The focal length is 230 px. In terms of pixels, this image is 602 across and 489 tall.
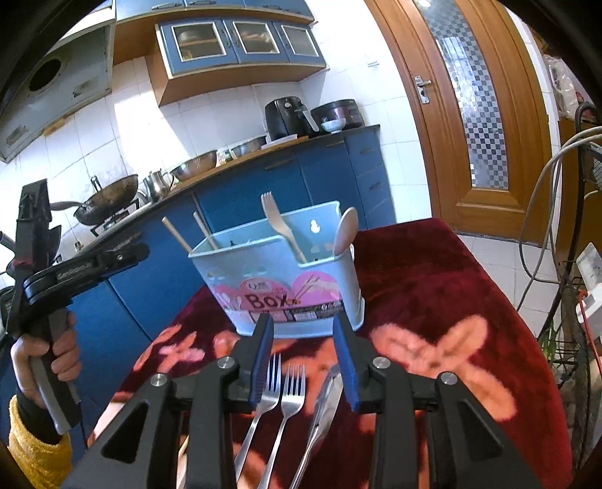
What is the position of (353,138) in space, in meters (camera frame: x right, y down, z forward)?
(0.290, -0.699, 1.156)

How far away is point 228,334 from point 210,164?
74.8 centimetres

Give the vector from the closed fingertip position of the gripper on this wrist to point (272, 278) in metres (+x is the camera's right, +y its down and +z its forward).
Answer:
(-0.032, -0.019, 0.114)

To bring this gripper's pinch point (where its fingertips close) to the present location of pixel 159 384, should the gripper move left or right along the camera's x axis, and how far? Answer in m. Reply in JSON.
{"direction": "left", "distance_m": 0.051}

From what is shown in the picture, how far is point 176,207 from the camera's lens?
63.8cm

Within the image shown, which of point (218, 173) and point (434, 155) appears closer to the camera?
point (218, 173)

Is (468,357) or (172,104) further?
(172,104)

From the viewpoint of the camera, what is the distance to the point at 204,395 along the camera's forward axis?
0.200 ft

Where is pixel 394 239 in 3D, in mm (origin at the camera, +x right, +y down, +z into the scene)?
(179, -43, 422)

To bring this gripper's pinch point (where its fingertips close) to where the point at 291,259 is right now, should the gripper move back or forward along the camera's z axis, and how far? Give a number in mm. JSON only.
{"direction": "forward", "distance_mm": 98}

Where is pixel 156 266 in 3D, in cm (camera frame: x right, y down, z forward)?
(-45.4, 1.6, 62.2)

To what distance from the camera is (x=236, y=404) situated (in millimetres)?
65

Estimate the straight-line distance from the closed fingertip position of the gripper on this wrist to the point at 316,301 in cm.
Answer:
12.5

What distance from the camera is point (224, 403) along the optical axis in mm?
62

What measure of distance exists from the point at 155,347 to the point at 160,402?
380 mm

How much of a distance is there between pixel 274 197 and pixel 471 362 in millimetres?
847

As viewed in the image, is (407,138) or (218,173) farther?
(407,138)

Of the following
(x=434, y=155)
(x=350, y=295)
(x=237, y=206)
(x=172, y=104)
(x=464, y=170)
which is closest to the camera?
(x=350, y=295)

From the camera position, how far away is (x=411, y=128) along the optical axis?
1.155 m

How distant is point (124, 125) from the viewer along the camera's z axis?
767mm

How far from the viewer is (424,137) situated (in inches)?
44.01

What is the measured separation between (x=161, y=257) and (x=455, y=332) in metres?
0.748

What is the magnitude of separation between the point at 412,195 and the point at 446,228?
121.1 cm

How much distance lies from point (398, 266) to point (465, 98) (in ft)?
4.152

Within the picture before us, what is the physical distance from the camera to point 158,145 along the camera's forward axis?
36.57 inches

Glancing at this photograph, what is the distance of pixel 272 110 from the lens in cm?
107.8

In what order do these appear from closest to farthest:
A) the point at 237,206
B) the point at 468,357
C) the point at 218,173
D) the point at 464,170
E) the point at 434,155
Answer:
the point at 468,357 → the point at 218,173 → the point at 237,206 → the point at 464,170 → the point at 434,155
